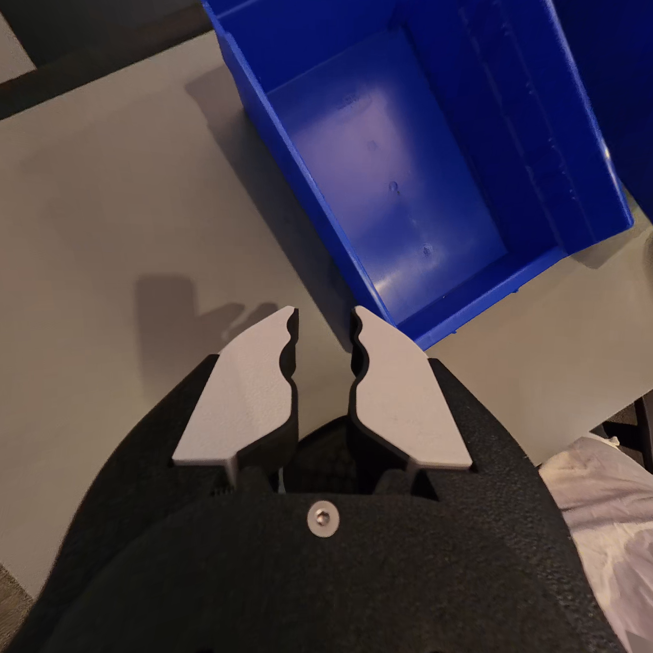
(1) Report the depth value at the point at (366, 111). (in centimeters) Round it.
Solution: 28 cm.
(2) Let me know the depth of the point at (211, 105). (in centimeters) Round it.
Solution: 25 cm.
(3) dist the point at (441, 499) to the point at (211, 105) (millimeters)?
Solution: 336 mm.
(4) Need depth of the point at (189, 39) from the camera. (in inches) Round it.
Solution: 10 in.
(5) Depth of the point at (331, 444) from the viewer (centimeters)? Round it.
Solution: 28 cm.
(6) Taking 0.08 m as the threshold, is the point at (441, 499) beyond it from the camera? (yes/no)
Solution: No.
